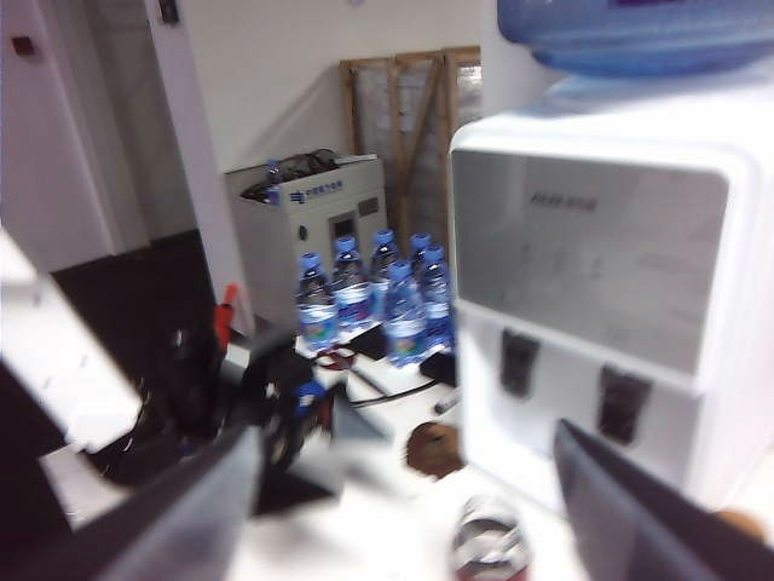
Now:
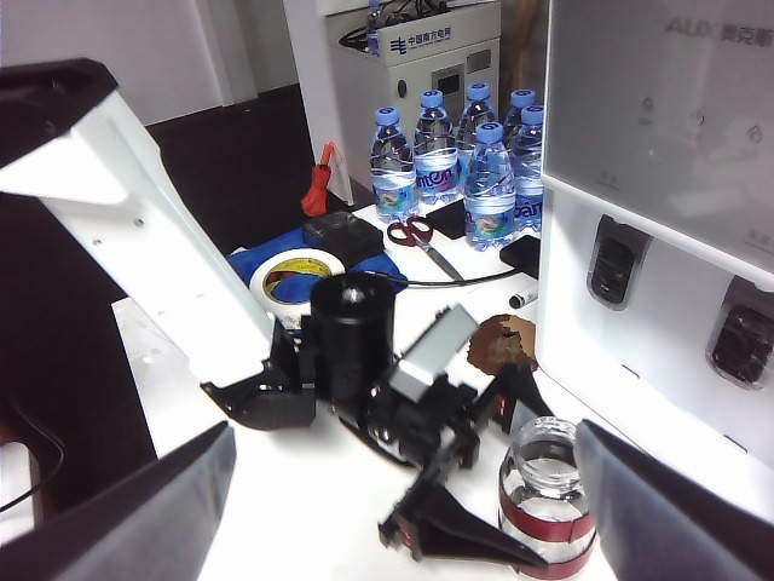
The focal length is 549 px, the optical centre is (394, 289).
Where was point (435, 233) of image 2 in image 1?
[360, 356]
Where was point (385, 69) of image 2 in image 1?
[286, 217]
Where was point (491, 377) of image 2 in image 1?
[429, 477]
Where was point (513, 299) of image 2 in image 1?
[436, 407]
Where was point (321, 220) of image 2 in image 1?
hidden
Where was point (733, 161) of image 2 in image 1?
[587, 283]
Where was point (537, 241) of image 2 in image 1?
[446, 355]
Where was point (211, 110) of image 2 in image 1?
[103, 259]
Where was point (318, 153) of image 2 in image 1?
[220, 293]
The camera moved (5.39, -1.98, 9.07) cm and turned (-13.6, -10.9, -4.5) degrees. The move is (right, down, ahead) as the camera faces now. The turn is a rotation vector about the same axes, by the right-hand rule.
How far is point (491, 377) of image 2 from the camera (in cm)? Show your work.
Same point in image 1: (429, 477)
Lens distortion: small
Without the rotation = (429, 477) rotated by (13.6, 10.9, 4.5) degrees = (523, 349)
Disparity in x = 523 - 491 = 32 px
Pixels from centre = 523 - 394 = 129 px
Depth = (focal length * move right - pixels from centre * move ahead) / disparity = (549 * 5.39 - 129 * 9.07) / 32 = (2959.11 - 1170.03) / 32 = 1789.08 / 32 = 55.9 cm
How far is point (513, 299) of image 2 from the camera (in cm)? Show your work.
Same point in image 1: (436, 407)
Lens distortion: small
Without the rotation = (436, 407) rotated by (13.6, 10.9, 4.5) degrees = (538, 283)
Disparity in x = 538 - 513 = 25 px
Pixels from centre = 538 - 394 = 144 px
Depth = (focal length * move right - pixels from centre * move ahead) / disparity = (549 * 5.39 - 144 * 9.07) / 25 = (2959.11 - 1306.08) / 25 = 1653.03 / 25 = 66.1 cm
